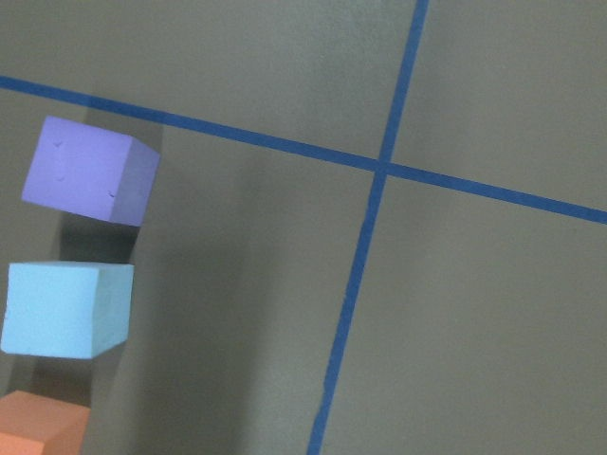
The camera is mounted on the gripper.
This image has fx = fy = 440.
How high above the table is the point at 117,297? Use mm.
29 mm

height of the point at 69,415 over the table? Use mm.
18 mm

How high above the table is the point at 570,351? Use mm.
0 mm

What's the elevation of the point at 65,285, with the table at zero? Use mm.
72 mm

